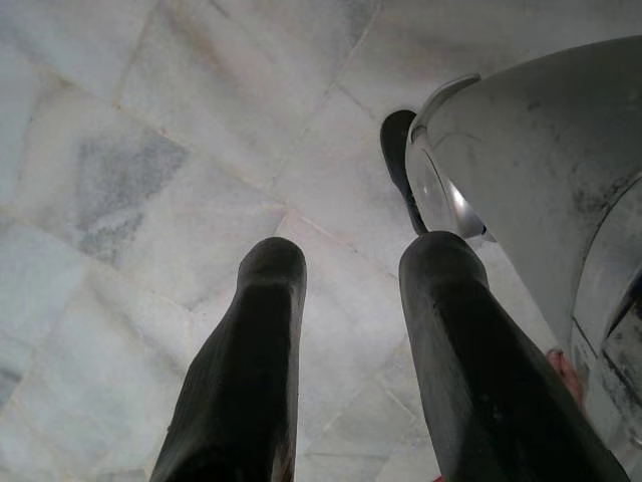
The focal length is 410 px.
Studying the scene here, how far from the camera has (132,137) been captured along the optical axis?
591mm

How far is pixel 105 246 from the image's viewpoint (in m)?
0.641

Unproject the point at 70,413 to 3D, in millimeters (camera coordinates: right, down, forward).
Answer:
(-454, 311, 728)

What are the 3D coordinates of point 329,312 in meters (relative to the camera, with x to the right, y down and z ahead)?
(0.008, 0.113, 0.628)

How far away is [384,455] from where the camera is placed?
26.68 inches

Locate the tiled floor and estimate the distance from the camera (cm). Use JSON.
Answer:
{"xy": [151, 150], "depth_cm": 59.3}

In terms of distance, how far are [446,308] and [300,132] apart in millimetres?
523

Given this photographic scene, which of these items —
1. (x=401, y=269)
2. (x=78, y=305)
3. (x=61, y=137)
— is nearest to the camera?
(x=401, y=269)

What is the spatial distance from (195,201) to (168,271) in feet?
0.406

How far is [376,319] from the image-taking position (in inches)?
24.58

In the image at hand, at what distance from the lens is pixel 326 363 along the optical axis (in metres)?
0.649

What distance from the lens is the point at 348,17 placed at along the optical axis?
1.729 feet

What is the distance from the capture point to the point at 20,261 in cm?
66.6

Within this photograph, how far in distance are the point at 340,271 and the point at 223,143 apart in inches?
9.86

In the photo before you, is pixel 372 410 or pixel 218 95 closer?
pixel 218 95

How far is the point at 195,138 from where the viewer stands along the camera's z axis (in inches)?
22.90

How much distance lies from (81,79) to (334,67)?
0.361 m

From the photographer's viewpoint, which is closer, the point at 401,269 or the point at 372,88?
the point at 401,269
